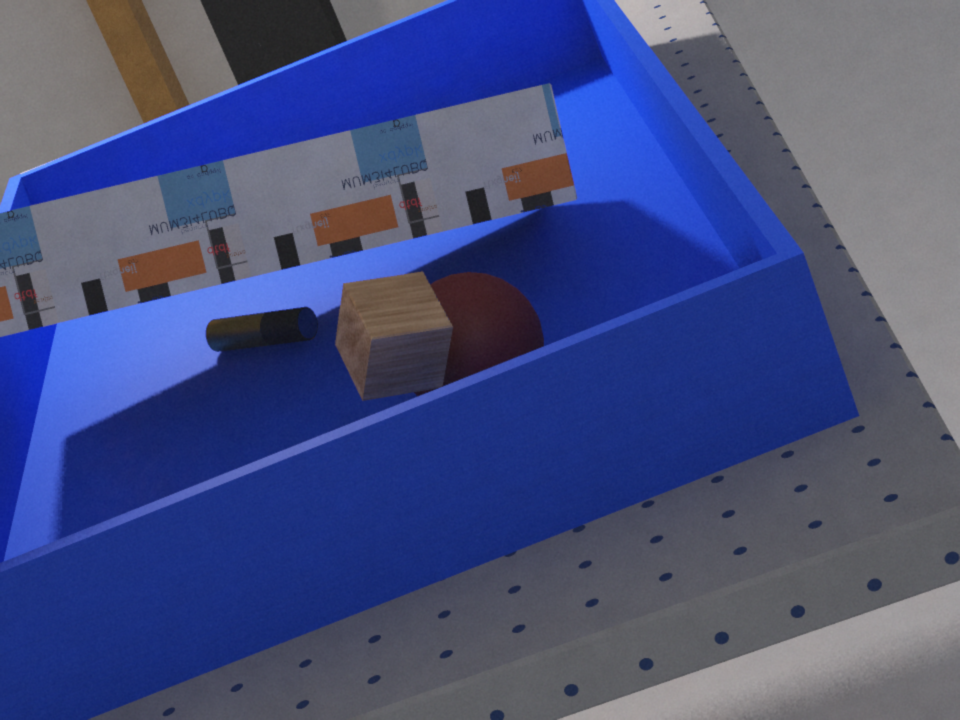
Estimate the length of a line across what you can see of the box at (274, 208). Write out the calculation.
True span ≈ 5.5 cm
Edges: (261, 151), (289, 267)
Span in the image = sqrt((289 - 261)^2 + (267 - 151)^2) = 119 px
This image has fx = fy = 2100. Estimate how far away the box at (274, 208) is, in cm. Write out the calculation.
Distance = focal length * true span / span in the image = 2100 * 5.5 / 119 = 97.1 cm
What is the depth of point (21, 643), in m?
0.838
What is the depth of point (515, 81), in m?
1.382
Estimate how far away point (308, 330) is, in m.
1.124
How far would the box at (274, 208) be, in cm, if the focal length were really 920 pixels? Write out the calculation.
Distance = focal length * true span / span in the image = 920 * 5.5 / 119 = 42.5 cm
